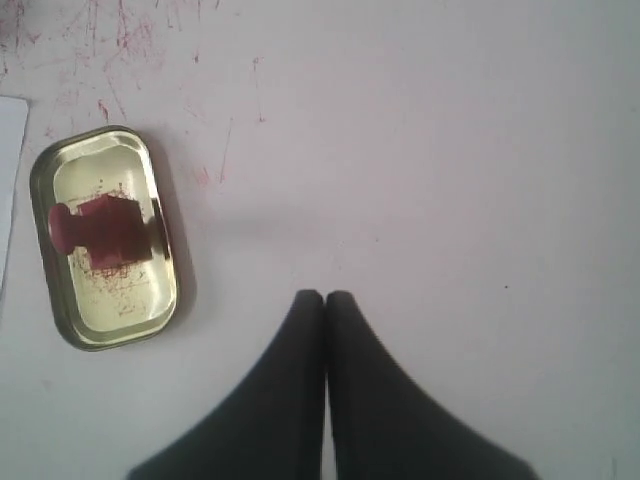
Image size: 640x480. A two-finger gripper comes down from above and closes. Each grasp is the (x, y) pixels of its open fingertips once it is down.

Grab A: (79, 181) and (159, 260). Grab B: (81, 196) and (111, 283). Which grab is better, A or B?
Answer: B

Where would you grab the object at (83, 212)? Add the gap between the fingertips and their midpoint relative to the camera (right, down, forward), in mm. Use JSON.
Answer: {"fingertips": [[67, 264], [140, 199]], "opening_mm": 61, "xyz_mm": [-130, 7, 298]}

